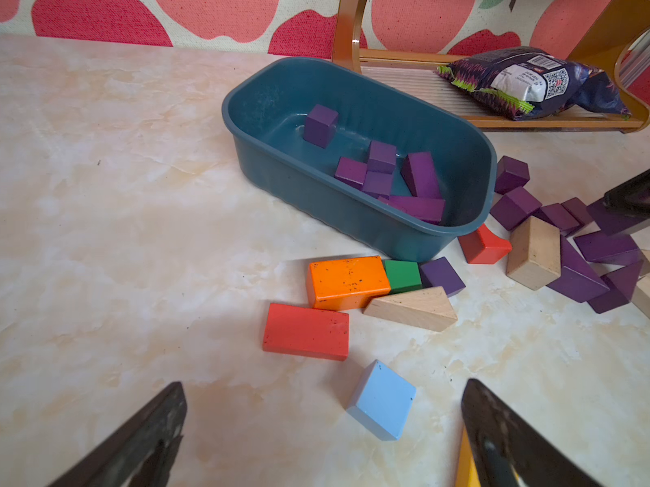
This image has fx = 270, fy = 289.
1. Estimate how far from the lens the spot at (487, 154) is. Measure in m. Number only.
0.259
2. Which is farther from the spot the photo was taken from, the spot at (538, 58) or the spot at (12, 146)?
spot at (538, 58)
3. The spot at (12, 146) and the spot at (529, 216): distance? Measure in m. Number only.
0.516
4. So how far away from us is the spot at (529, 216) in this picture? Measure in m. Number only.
0.284
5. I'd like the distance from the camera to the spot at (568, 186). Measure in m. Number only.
0.361
